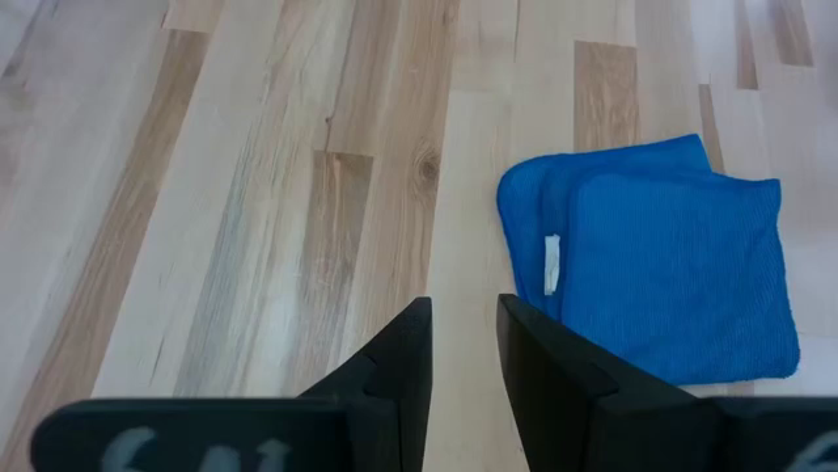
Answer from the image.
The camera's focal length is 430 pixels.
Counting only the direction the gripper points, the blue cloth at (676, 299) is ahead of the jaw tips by 12.2 centimeters.
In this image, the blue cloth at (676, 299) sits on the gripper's right.
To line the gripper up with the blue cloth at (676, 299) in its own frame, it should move 13.6 centimeters right and 6.0 centimeters down.
